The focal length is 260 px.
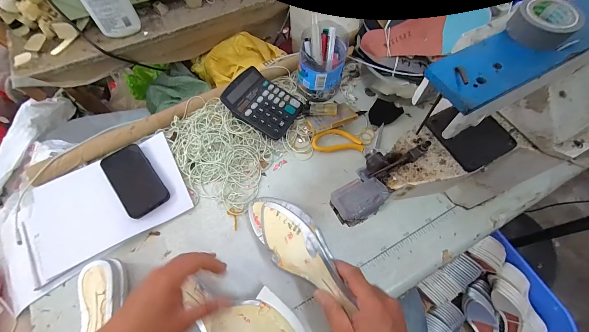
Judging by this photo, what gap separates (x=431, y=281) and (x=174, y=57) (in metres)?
1.180

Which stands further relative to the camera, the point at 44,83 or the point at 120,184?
the point at 44,83

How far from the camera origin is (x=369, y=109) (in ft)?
1.874

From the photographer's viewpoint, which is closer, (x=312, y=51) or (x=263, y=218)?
(x=263, y=218)

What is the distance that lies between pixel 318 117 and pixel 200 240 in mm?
330

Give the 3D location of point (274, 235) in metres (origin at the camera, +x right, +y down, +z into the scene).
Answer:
(-0.030, 0.104, 0.390)

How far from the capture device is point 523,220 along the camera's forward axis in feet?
3.851

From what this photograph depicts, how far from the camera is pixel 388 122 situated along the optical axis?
21.74 inches

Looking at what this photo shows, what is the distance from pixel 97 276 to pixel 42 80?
0.671m

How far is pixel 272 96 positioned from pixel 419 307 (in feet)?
1.680

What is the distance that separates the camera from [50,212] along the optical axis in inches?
19.10

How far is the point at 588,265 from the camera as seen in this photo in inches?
41.70

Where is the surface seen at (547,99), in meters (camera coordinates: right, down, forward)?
(0.290, -0.076, 0.299)

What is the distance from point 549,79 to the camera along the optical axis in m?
0.293

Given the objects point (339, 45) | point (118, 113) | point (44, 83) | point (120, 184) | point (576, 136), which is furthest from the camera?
point (118, 113)

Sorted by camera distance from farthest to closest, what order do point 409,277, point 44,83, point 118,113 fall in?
point 118,113 > point 44,83 > point 409,277

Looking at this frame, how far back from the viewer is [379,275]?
0.433 m

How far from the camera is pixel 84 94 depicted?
3.288ft

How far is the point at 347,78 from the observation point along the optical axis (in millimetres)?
614

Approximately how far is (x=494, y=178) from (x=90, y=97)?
1330 mm

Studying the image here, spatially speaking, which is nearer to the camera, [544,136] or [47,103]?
[544,136]

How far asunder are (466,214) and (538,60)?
30.9 cm

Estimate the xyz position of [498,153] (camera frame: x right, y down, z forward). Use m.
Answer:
(0.254, -0.016, 0.324)
